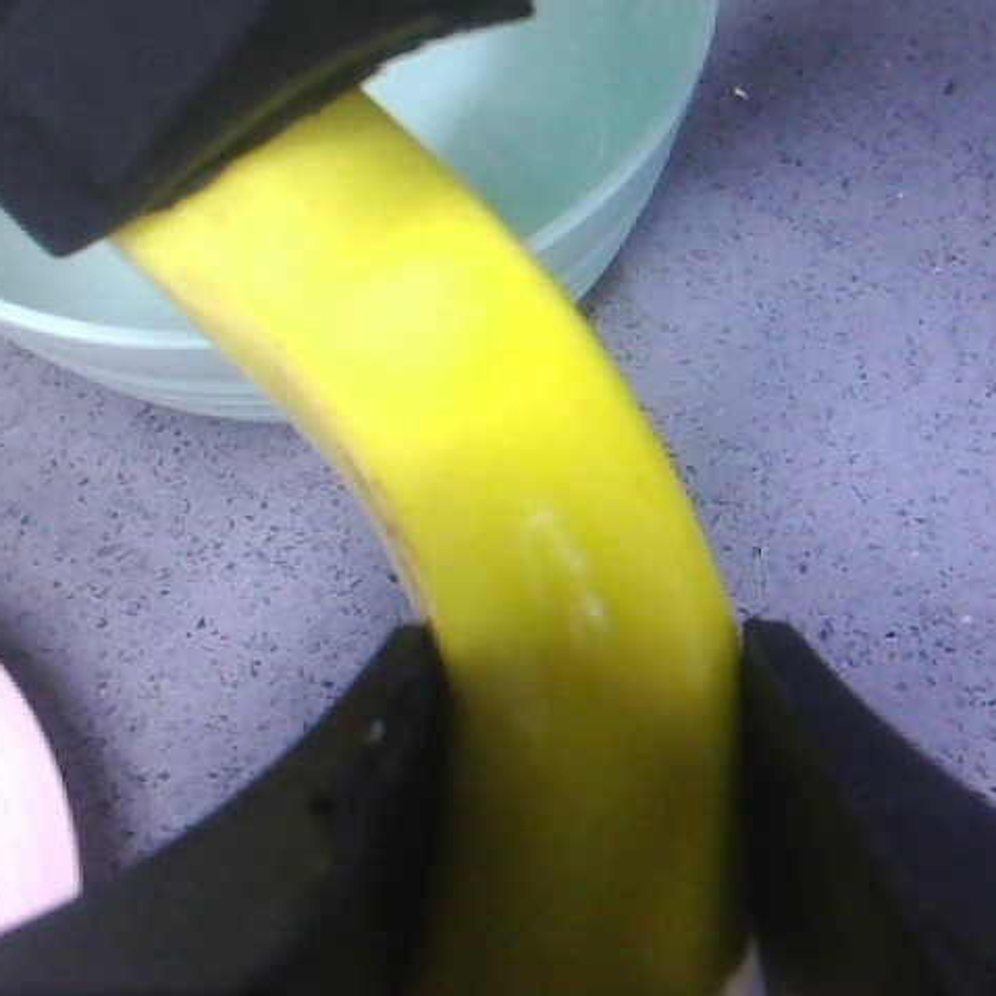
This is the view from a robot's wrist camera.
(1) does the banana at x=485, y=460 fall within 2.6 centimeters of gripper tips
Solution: No.
